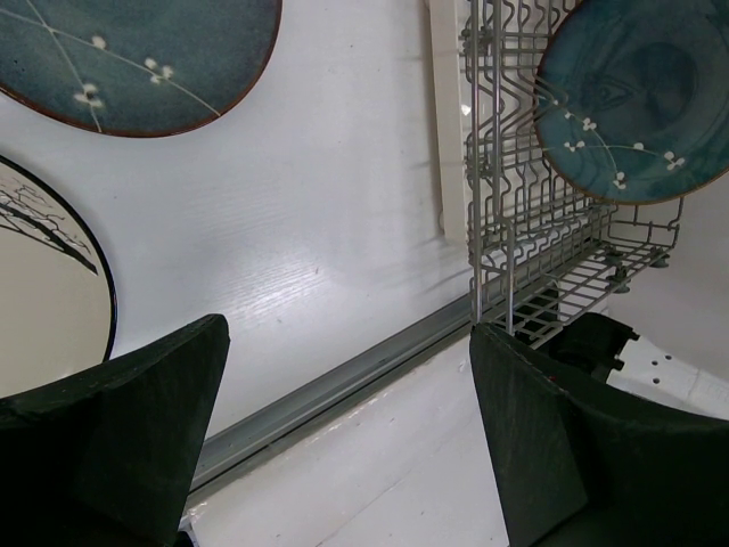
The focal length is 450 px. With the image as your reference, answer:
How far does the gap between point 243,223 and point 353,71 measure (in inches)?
6.70

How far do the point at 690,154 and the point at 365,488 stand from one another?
48.5 centimetres

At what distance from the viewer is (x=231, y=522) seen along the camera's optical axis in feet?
1.35

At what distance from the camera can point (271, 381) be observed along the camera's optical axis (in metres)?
0.41

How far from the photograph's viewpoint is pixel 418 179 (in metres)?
0.48

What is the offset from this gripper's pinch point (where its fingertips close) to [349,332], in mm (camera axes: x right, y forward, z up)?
(-10, 315, -40)

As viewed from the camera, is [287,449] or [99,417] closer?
[99,417]

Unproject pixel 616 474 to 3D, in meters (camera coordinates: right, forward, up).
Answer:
(0.036, 0.063, -0.028)

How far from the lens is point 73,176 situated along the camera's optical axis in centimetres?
28.1

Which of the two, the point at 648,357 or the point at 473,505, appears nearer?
the point at 648,357

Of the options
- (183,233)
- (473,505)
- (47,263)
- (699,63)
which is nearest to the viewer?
(47,263)

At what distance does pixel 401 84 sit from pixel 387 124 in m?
0.04

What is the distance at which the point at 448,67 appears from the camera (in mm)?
423

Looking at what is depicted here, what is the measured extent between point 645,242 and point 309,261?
21.39 inches

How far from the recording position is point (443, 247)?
20.86 inches

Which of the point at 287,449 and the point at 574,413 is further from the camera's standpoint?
the point at 287,449

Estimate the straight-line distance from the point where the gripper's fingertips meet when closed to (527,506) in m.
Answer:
0.07

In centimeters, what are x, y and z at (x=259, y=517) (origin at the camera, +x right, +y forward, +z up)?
(-10.3, 43.3, -23.4)

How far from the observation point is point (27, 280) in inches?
10.65

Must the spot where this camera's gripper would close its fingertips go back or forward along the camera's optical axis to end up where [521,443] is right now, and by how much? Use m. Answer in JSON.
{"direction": "back", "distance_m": 0.049}

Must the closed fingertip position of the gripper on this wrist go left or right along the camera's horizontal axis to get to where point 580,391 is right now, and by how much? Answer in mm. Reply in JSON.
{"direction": "right", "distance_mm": 47}

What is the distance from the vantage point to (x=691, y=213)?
71.1 centimetres

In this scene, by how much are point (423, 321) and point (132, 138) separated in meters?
0.36

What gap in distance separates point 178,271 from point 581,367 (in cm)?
49.5

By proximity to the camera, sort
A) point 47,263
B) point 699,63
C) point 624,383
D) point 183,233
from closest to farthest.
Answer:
point 47,263 → point 183,233 → point 699,63 → point 624,383

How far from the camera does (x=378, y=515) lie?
56.2 cm

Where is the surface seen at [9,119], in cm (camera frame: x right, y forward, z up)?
(-20.5, 25.5, 9.1)
